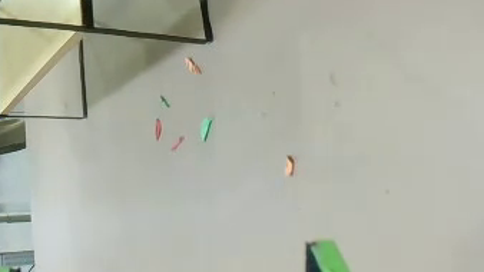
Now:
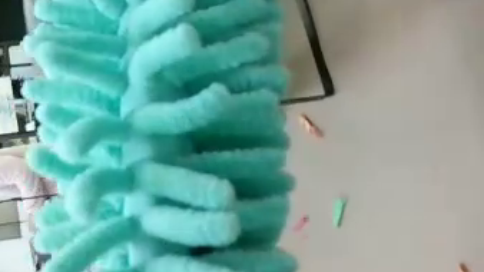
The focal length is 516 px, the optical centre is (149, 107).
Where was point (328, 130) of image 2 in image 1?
[205, 68]
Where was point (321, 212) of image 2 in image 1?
[193, 132]
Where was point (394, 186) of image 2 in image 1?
[247, 105]
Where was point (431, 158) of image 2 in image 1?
[274, 81]
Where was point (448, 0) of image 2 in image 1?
out of view
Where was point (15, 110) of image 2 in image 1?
out of view
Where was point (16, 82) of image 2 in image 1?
out of view
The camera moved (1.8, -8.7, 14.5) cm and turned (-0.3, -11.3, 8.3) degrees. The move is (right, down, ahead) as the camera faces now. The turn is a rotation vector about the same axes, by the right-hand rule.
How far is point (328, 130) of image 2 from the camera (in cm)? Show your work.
In image 1: (205, 68)
Lens distortion: too large to triangulate
Depth by eye ≈ 43.2 cm
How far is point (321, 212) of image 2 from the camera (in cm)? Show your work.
In image 1: (193, 132)
Lens distortion: too large to triangulate
Depth by eye ≈ 45.2 cm
